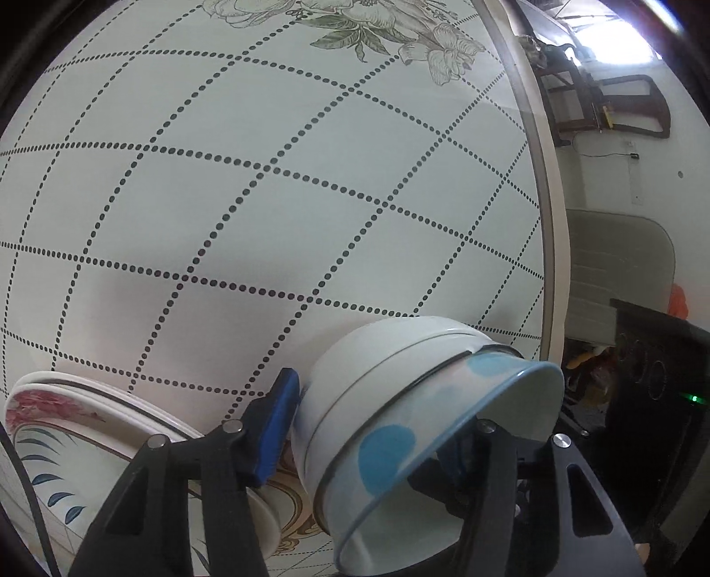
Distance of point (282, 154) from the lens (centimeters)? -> Roughly 10.9cm.
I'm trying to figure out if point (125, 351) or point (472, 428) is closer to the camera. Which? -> Point (472, 428) sits closer.
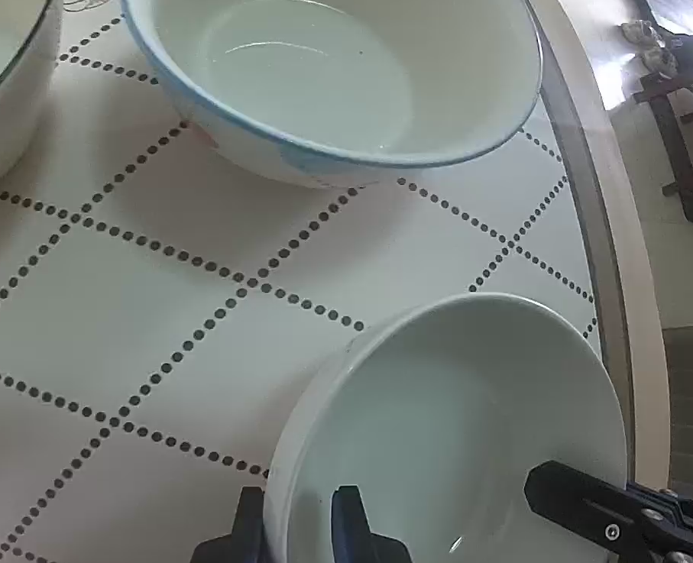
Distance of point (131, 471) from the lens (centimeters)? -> Roughly 12.6cm.
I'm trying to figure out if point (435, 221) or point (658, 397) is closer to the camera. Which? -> Point (435, 221) sits closer.
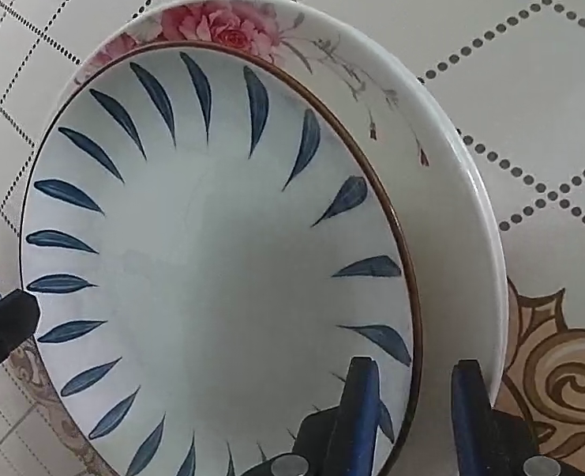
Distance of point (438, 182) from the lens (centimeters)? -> Roughly 11.8cm.
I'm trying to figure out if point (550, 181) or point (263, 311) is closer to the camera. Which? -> Point (550, 181) sits closer.
